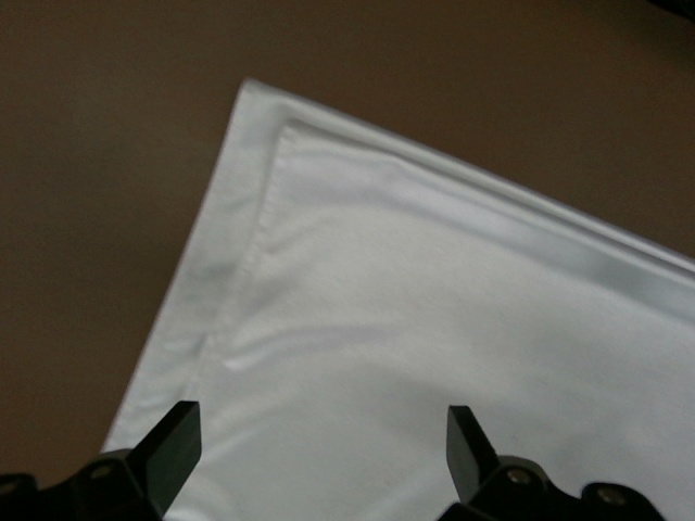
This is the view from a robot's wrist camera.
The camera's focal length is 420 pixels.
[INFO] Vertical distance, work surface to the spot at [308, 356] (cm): 0
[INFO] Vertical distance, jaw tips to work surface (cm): 15
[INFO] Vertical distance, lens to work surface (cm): 31
